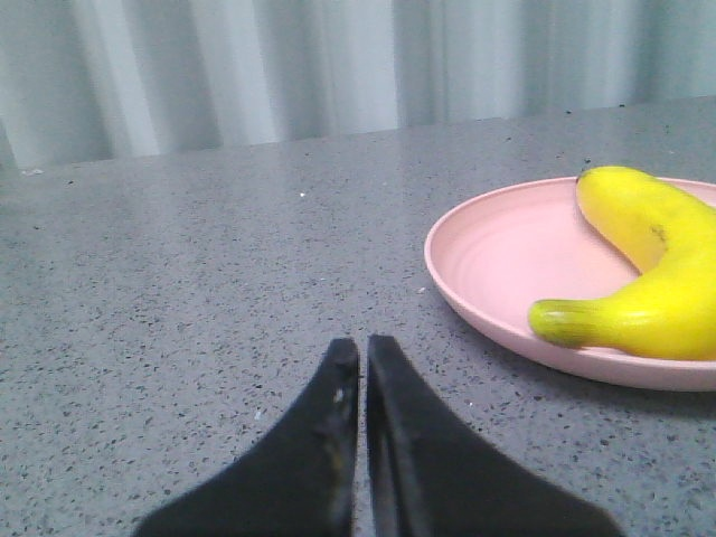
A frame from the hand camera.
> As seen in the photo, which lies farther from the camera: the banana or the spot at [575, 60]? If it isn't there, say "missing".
the spot at [575, 60]
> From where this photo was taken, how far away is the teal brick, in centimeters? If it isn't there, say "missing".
missing
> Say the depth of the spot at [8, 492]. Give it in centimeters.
~21 cm
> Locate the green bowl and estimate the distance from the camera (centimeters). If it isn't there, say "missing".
missing
